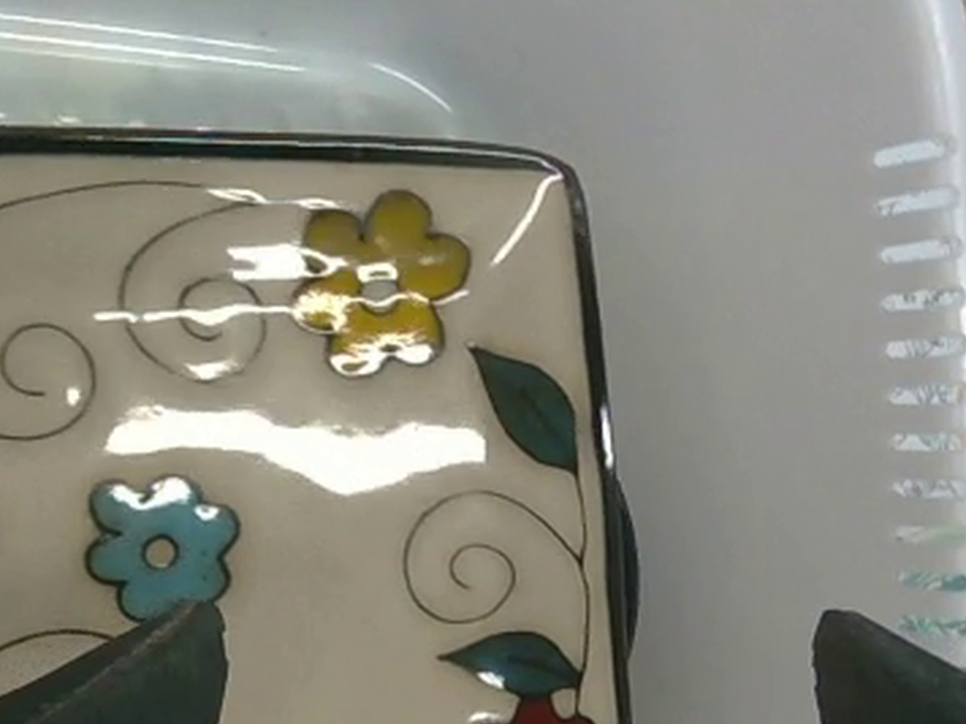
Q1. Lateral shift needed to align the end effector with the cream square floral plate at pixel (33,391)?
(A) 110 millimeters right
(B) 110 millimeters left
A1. (B) 110 millimeters left

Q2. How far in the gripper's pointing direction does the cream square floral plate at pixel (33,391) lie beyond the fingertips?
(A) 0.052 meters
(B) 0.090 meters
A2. (B) 0.090 meters

